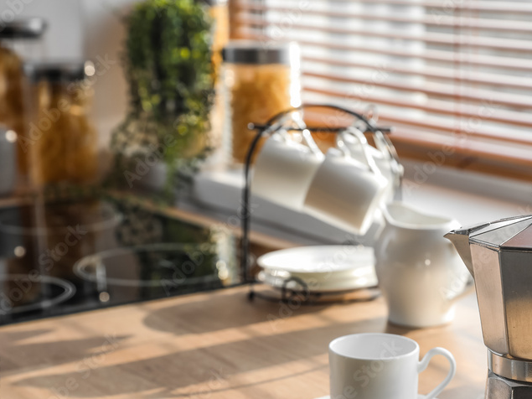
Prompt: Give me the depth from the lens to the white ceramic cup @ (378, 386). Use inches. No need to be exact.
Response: Around 38 in.

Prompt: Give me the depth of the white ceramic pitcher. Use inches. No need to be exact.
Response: Around 47 in.

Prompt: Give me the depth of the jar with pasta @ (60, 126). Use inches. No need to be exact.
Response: Around 72 in.

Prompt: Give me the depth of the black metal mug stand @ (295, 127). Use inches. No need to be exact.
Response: Around 51 in.

